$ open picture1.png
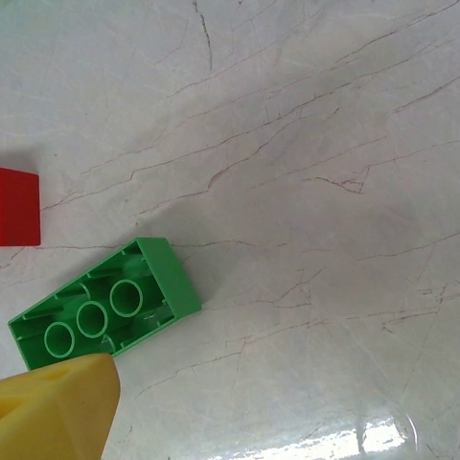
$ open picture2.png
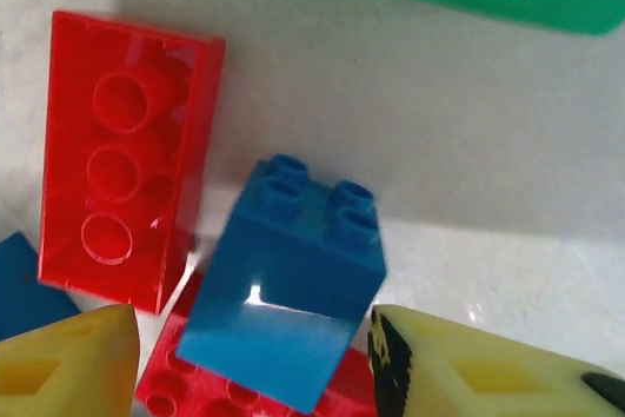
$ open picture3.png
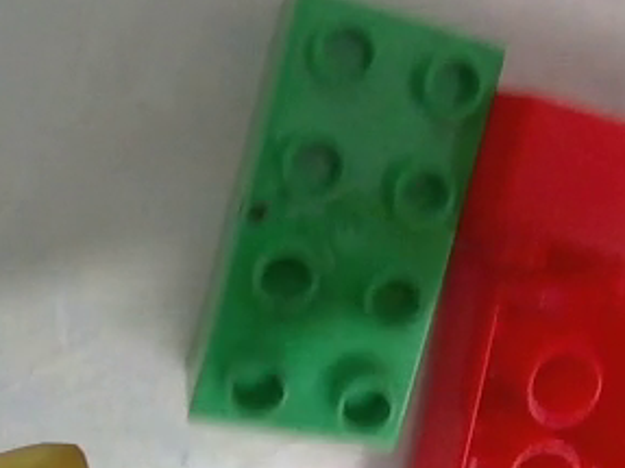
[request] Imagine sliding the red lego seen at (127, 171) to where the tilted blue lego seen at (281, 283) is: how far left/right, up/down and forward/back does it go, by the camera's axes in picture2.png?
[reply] right 3.2 cm, down 2.2 cm, back 0.6 cm
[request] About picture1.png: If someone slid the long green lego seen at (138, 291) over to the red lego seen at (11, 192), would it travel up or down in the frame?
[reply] up
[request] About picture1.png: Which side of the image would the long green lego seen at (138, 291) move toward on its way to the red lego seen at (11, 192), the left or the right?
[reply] left
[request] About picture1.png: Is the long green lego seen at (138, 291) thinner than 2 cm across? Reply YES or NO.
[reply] NO
